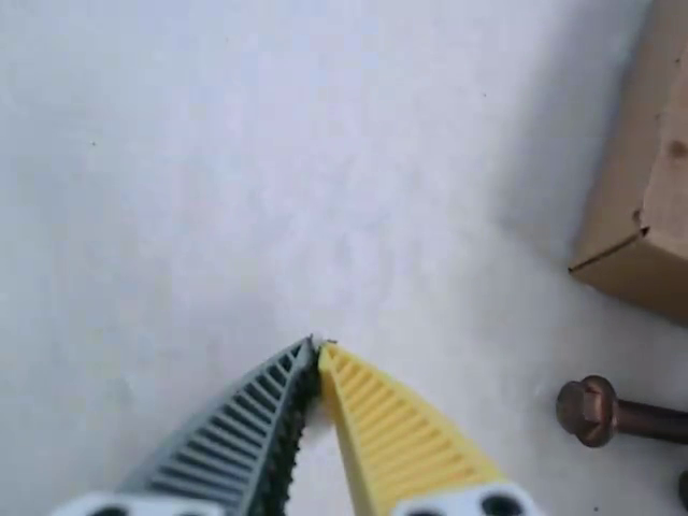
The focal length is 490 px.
(1) Tell me the distance from the camera to pixel (368, 115). Report lengths in centimetres. Number only.
Solution: 16.6
(2) Tell me the distance from the camera to pixel (158, 497). Report lengths in centimetres. Number only.
Solution: 7.9
(3) Tell me the distance from the camera to pixel (171, 296). Report lengths in centimetres. Number only.
Solution: 14.7
(4) Tell me the distance from the camera to pixel (450, 252). Report lengths in centimetres. Number only.
Solution: 15.7
(5) Tell me the distance from the camera to pixel (32, 415). Report lengths in centimetres. Number only.
Solution: 13.8
